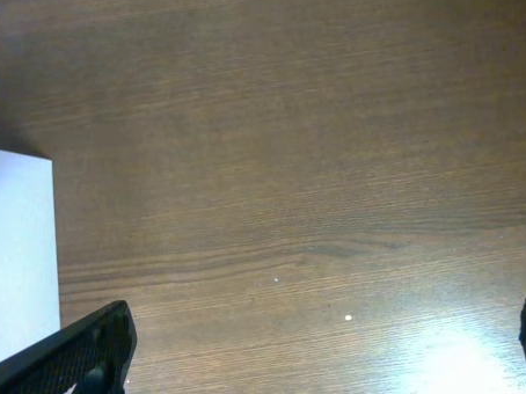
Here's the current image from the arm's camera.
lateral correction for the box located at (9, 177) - Left
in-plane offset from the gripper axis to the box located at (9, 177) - 10.0in to the left and 2.1in down
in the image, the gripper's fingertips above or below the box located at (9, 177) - Below
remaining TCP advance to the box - 8.3in
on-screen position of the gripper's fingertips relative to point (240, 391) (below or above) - Above
